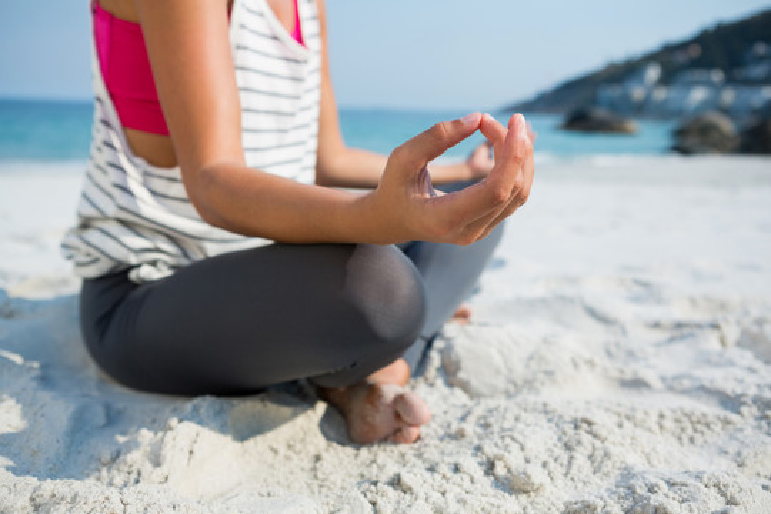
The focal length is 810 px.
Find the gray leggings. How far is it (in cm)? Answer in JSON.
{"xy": [277, 316], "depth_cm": 90.0}
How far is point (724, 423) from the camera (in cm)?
98.5
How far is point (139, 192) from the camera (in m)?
1.02
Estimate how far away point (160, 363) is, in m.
0.99
